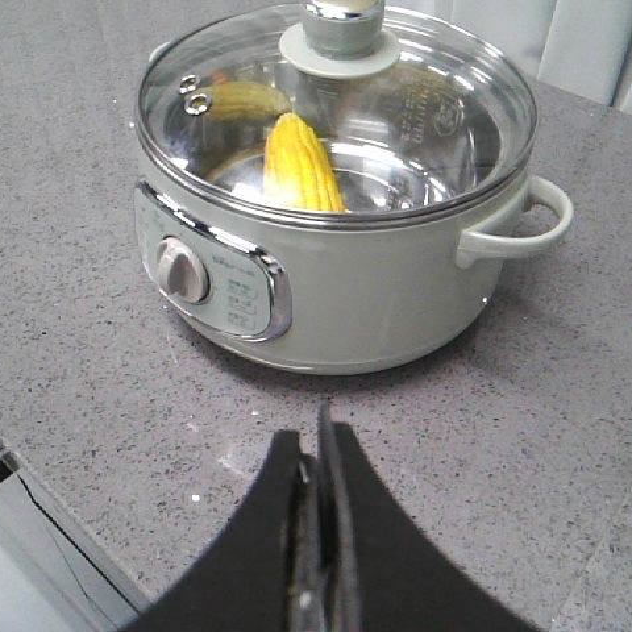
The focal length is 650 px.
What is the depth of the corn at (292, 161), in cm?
44.4
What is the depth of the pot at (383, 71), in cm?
37.5
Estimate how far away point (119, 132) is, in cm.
62.1
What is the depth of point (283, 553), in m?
0.075
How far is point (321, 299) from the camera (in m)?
0.345
